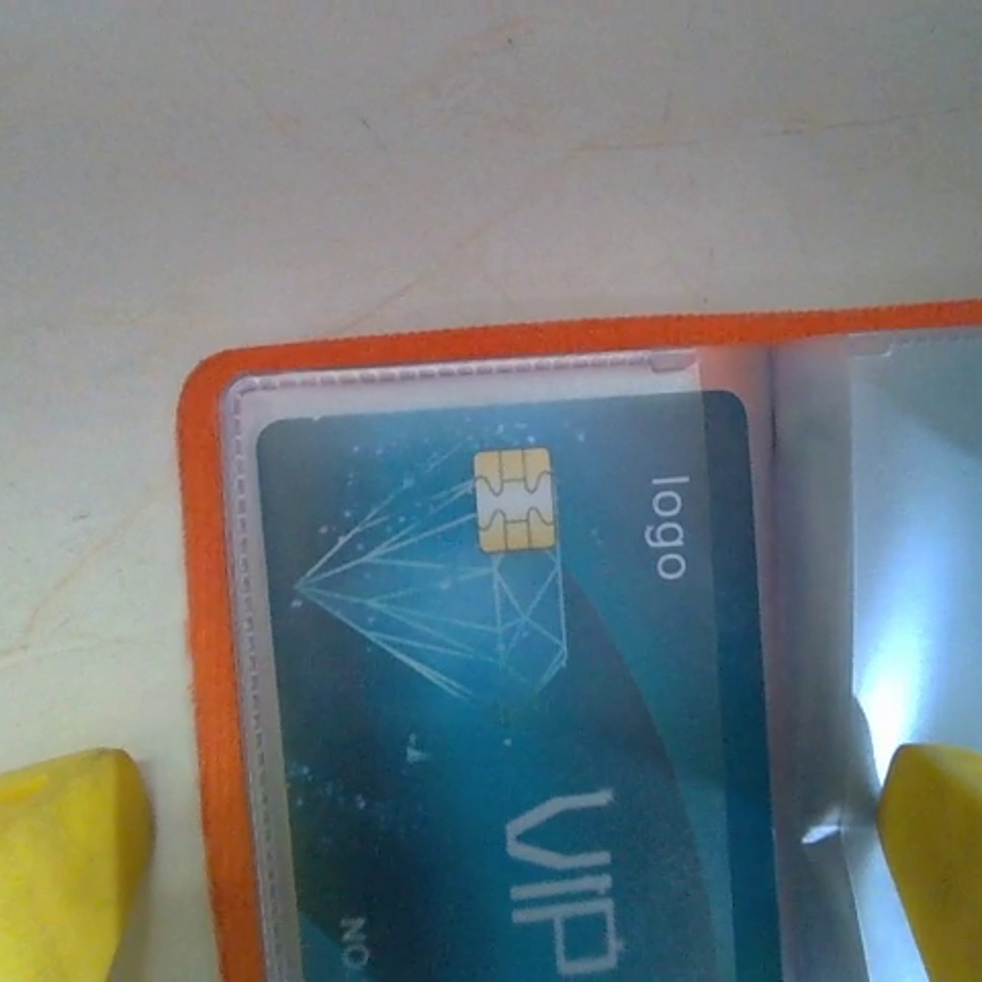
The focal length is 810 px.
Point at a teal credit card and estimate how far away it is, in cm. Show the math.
Position in the image: (518, 608)
Edges: (281, 713), (761, 684)
Size in the image = √((761 − 281)² + (713 − 684)²) = 481 px
Real size ≈ 5.8 cm
Distance = focal length × real size ÷ size in the image = 810 × 5.8 ÷ 481 = 9.8 cm
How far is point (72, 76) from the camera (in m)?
0.093
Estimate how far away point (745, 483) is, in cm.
9.9
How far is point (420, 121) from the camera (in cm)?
9.7
